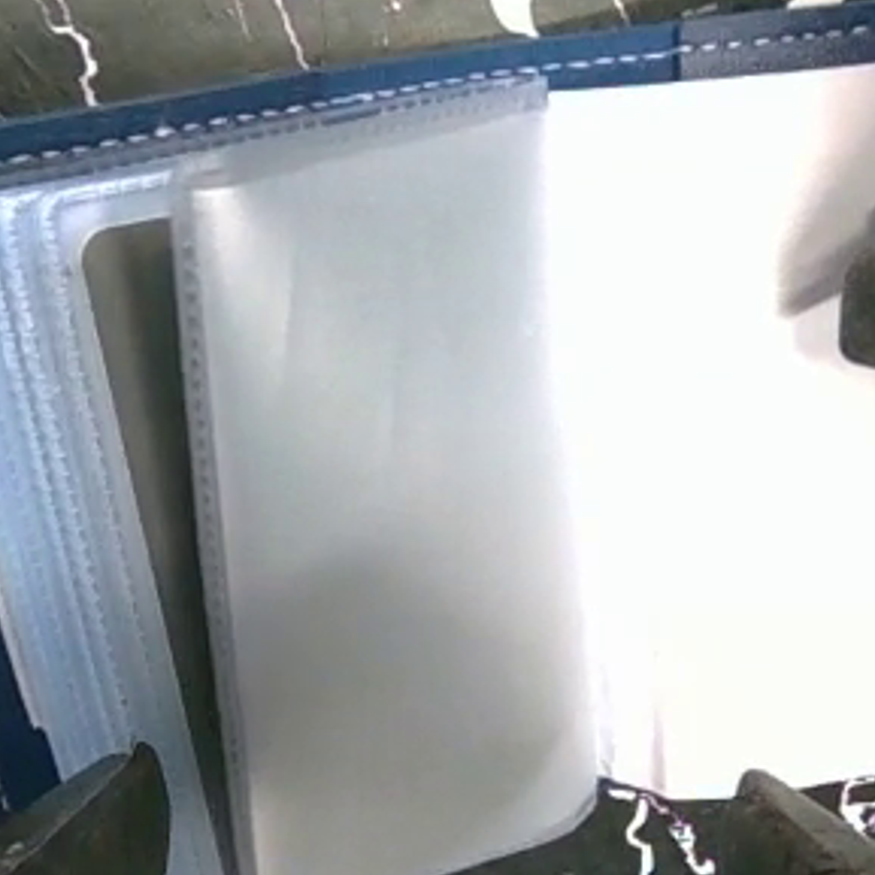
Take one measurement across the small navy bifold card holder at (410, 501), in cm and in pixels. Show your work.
Actual size ≈ 9.9 cm
Edge pixels: (449, 53), (574, 824)
Size in pixels = √((574 - 449)² + (824 - 53)²) = 781 px
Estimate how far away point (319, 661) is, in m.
0.148
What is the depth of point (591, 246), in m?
0.157
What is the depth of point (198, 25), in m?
0.144
